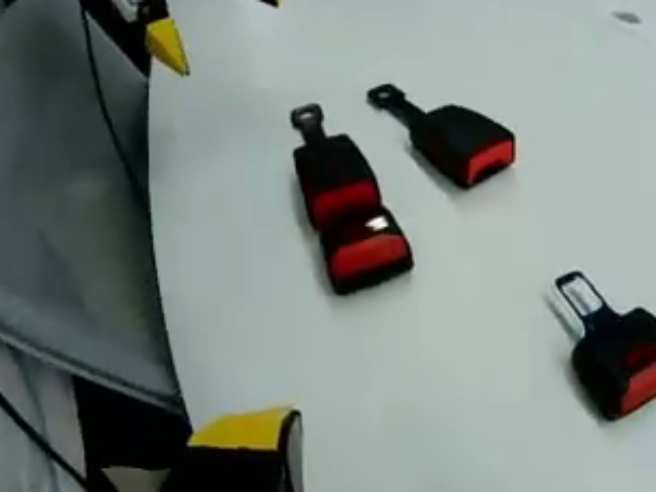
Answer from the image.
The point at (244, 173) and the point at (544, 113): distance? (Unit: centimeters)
27.2 centimeters.
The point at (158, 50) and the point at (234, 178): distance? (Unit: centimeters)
12.4 centimeters.
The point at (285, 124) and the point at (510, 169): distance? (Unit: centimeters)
20.8 centimeters.
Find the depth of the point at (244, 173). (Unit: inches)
14.9 inches.
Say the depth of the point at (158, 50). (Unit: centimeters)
32.7 centimeters.
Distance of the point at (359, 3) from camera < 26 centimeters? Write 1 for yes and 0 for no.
0
